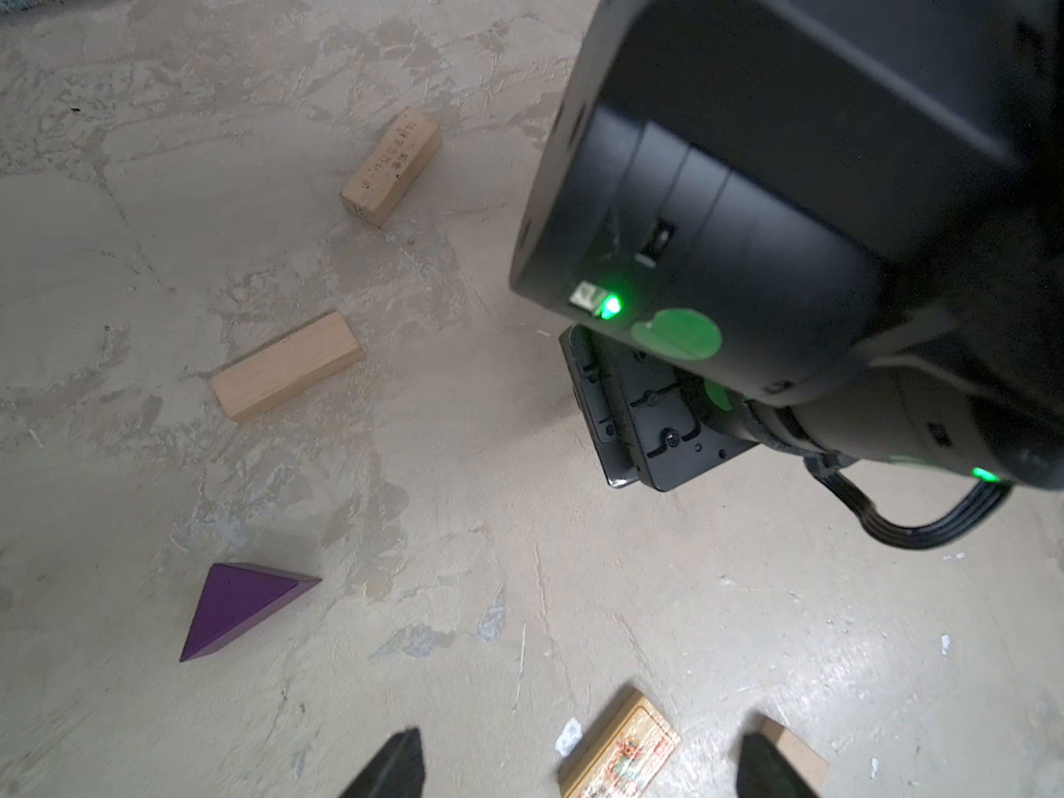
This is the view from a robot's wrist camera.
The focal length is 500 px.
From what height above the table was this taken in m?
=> 0.289 meters
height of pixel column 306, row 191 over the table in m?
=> 0.000 meters
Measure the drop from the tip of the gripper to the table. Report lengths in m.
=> 0.185 meters
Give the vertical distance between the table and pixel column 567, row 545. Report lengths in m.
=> 0.000 meters
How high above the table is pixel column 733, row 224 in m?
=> 0.231 meters
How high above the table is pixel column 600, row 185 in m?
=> 0.233 meters
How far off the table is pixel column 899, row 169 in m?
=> 0.244 meters
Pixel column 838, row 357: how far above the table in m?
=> 0.216 meters
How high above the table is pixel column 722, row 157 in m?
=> 0.237 meters
